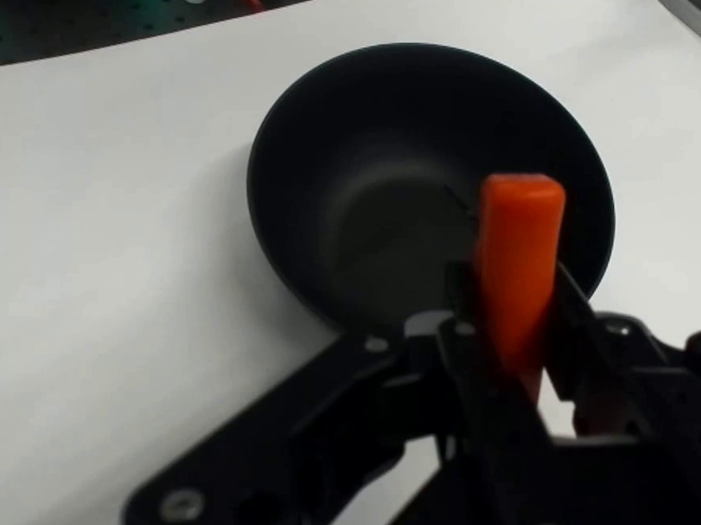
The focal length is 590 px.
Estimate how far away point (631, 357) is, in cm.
11.6
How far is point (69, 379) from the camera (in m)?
0.292
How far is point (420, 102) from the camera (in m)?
0.360
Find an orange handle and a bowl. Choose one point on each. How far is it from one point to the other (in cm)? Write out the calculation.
Orange handle: pixel (521, 234), depth ~ 13.8 cm
Bowl: pixel (381, 234), depth ~ 35.2 cm
Offset across the image ~ 4.7 cm
Depth offset = 35.2 - 13.8 = 21.4 cm
Distance = sqrt(offset across the image**2 + depth offset**2) = sqrt(4.7**2 + 21.4**2) = 21.9 cm
